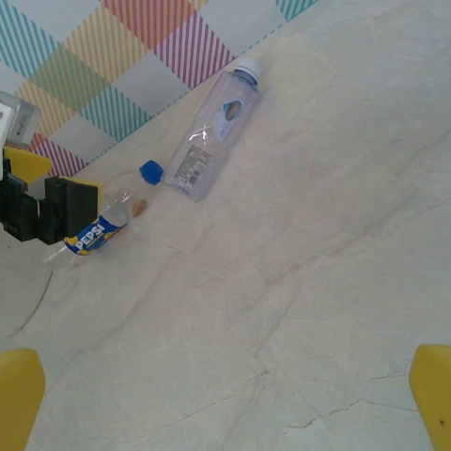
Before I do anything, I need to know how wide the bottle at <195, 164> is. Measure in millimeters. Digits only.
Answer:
55
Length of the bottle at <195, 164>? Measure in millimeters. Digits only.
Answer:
183
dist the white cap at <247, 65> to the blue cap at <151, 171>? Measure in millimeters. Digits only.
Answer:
176
